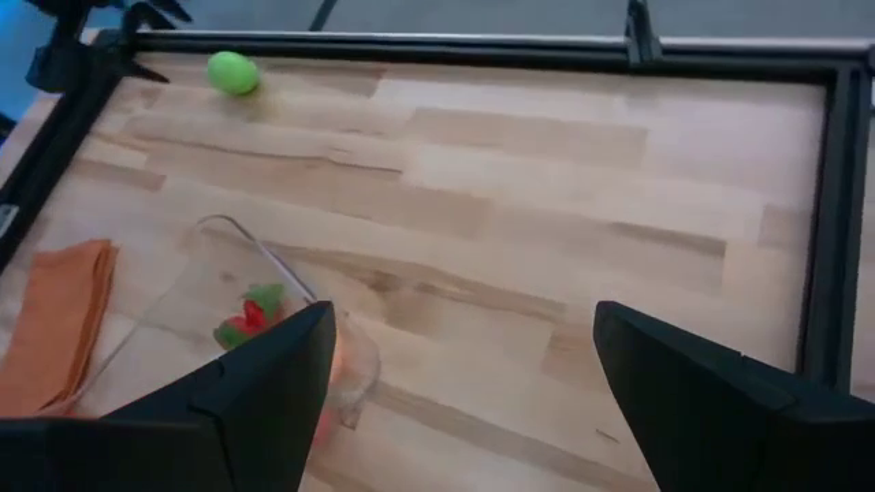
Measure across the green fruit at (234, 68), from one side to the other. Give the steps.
True size ≈ 4.6 cm
Opposite edges: (224, 90), (241, 54)
Apparent size = √((241 - 224)² + (90 - 54)²) = 40 px
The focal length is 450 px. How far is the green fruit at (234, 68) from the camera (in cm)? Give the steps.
Distance from the camera = focal length × true size / apparent size = 450 × 4.6 / 40 = 51.8 cm
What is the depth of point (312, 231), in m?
0.443
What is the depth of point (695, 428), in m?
0.073
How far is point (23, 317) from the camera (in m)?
0.518
